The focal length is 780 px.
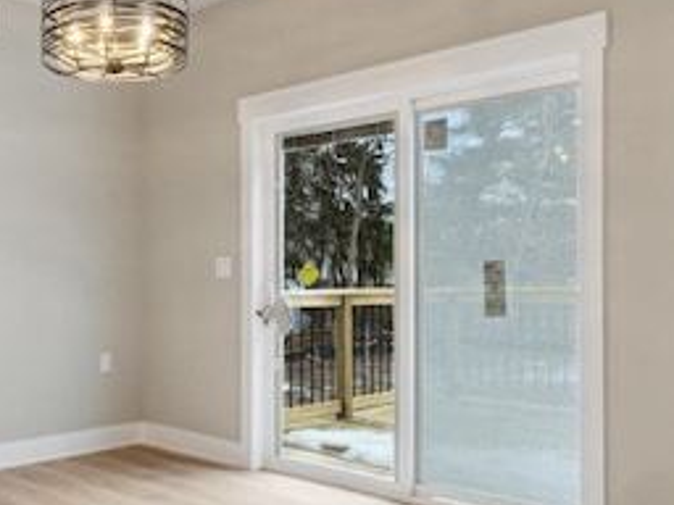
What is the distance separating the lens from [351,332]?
186 inches

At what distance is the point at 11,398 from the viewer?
15.1 ft

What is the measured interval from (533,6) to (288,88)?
1.44m

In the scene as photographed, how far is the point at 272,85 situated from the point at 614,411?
2.58 meters

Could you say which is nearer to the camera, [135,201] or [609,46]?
[609,46]

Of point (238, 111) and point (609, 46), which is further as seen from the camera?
point (238, 111)

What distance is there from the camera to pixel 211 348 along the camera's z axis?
503cm

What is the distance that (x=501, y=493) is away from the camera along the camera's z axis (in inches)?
157

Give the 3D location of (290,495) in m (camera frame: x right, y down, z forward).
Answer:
(-0.27, 1.33, 4.24)

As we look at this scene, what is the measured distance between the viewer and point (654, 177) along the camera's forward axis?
3.54 meters

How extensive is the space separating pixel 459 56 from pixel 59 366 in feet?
10.0

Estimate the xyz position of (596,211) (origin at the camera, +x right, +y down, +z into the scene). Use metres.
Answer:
(1.05, -0.17, 3.66)

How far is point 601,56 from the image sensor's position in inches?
144

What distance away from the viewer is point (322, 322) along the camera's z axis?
4825mm

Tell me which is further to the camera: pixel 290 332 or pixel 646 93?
pixel 290 332

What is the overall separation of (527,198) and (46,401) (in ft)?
10.2

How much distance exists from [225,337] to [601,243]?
2312 mm

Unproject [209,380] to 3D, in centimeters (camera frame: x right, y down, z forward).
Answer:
(-85, 84, 504)

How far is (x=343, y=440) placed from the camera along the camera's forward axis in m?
4.78

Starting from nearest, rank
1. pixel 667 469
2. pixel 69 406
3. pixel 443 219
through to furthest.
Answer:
pixel 667 469
pixel 443 219
pixel 69 406

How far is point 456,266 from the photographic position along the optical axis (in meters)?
4.14

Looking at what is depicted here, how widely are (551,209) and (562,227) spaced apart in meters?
0.10

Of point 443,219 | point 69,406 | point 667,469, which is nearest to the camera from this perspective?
point 667,469
